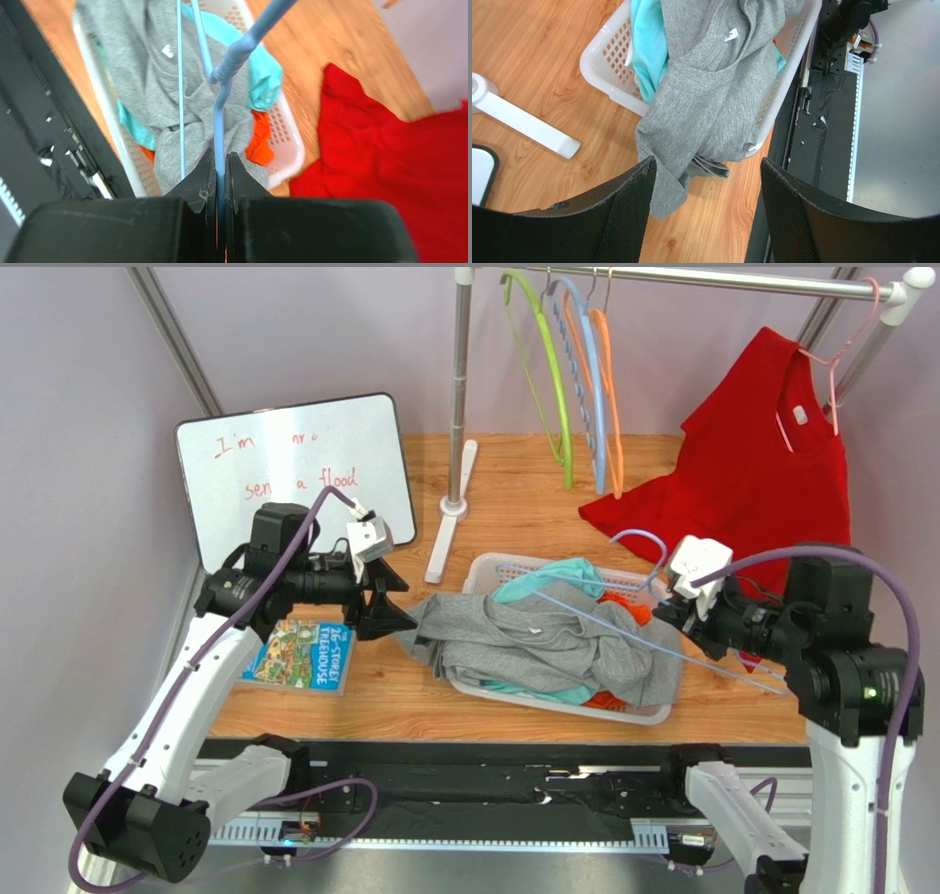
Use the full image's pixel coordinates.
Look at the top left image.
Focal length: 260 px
the orange garment located at (259, 144) distance to camera - 0.444 meters
the orange garment located at (259, 144) to pixel (22, 111) dist - 0.389 meters
pixel (22, 111) depth from viewpoint - 0.392 meters
